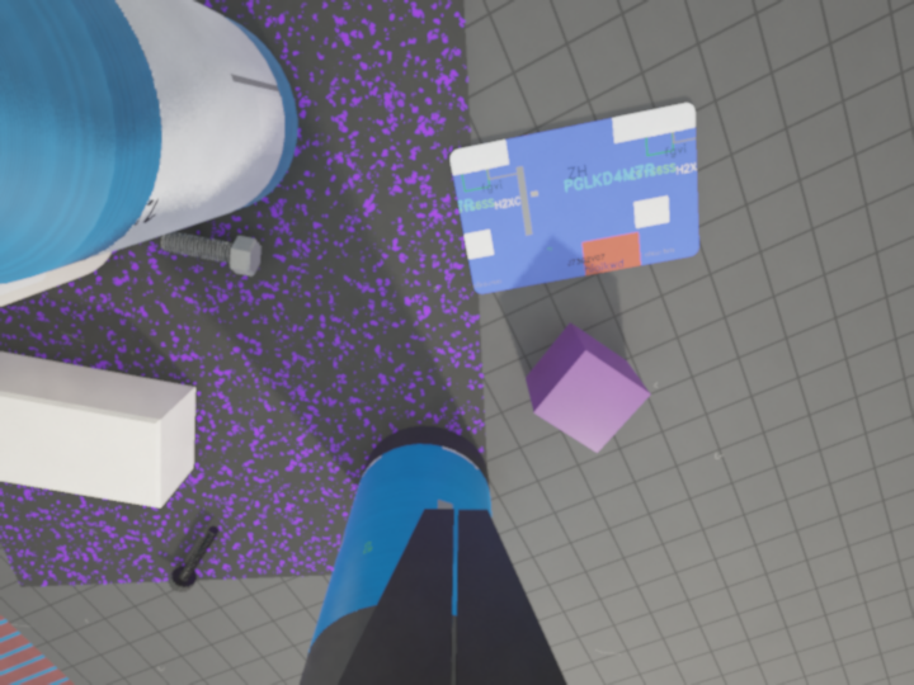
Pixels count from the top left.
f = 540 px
wrist-cam gripper alignment to the bolt located at (187, 571) - Left 128mm; down 104mm
the bottle located at (130, 126) offset above or below gripper aim (wrist camera) - Up 86mm
tool-frame planar TCP move to the cube located at (584, 388) - Right 46mm; up 2mm
lateral correction for the block located at (94, 430) - Left
gripper advance needed to reach the bolt located at (217, 250) - 95mm
